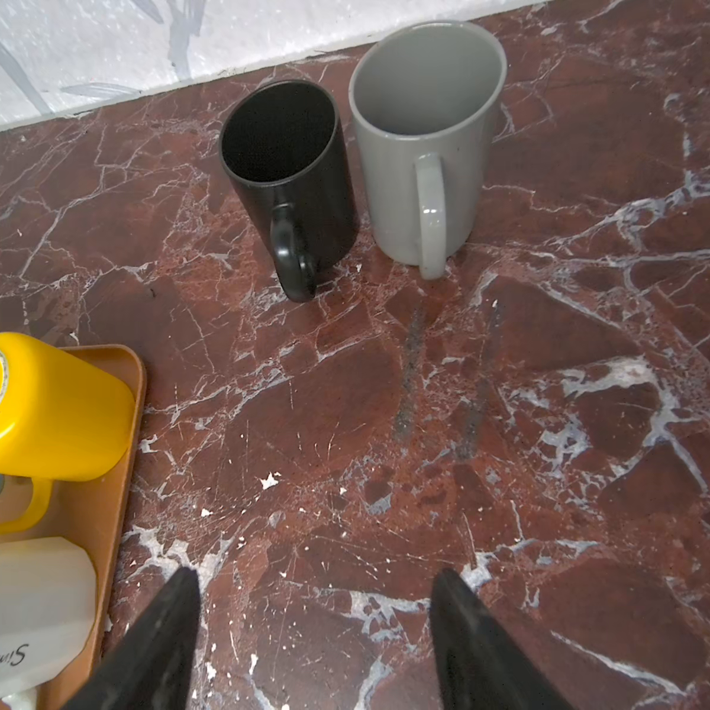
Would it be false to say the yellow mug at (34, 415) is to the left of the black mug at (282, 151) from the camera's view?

No

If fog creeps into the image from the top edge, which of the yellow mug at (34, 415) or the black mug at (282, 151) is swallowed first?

The black mug

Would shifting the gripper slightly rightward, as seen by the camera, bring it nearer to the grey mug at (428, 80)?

Yes

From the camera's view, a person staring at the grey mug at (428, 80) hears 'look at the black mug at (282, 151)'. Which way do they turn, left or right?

Left

